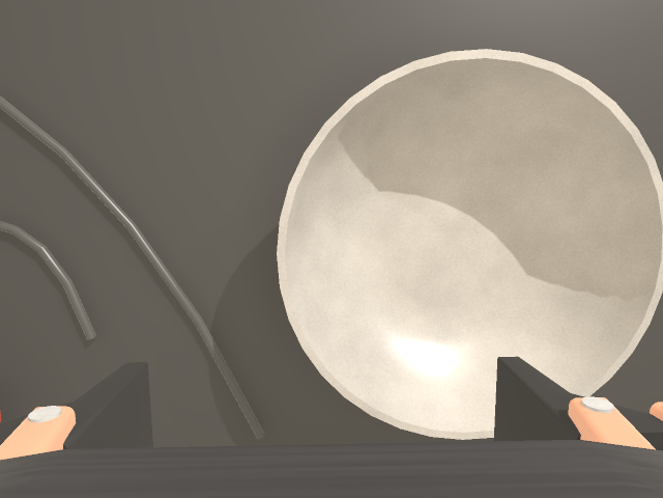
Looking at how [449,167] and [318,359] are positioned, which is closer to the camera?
[318,359]

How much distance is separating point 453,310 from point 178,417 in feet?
0.457

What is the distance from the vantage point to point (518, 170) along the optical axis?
0.645 ft

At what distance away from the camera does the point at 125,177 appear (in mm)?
203

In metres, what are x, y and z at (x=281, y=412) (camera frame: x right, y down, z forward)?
(-0.024, 0.078, 0.219)

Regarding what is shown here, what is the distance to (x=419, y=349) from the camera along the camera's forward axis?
0.669 ft

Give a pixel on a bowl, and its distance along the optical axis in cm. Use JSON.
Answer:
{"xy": [470, 239], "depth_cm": 20.4}

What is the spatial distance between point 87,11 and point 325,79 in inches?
4.09

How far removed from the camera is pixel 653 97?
0.653 feet

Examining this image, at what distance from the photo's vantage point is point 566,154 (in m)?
0.184

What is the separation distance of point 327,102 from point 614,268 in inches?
5.37

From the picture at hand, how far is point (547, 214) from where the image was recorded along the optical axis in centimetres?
19.9

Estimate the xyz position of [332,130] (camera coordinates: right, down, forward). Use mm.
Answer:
(0, -42, 162)

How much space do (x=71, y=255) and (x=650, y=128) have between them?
10.38 inches

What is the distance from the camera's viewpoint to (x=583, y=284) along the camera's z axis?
7.59 inches

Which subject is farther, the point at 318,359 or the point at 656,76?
the point at 656,76

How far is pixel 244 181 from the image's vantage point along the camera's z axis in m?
0.203
